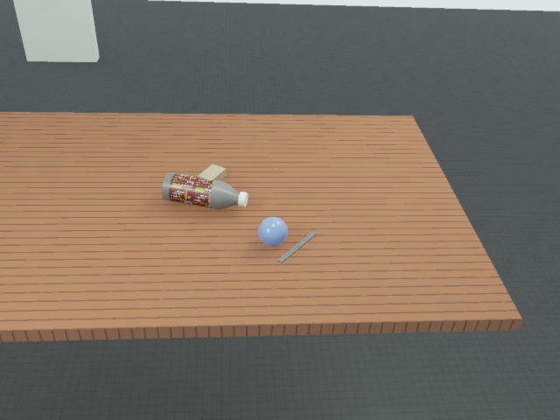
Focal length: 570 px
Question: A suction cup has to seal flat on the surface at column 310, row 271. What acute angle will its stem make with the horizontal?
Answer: 90 degrees.

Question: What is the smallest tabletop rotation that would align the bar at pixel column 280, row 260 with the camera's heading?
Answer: 36 degrees.

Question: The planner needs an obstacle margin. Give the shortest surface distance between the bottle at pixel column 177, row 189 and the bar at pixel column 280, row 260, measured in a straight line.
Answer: 14.3 centimeters.

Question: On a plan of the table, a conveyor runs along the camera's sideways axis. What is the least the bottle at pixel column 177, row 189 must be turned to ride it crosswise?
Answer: 79 degrees.

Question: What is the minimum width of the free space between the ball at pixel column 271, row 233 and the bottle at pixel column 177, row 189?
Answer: 7.6 centimeters.

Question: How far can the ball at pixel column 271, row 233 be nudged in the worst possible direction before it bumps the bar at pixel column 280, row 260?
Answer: 2.0 centimeters.

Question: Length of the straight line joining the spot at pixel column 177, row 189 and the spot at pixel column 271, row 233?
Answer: 23.5 centimeters.

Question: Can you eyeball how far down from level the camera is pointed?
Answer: 37 degrees.

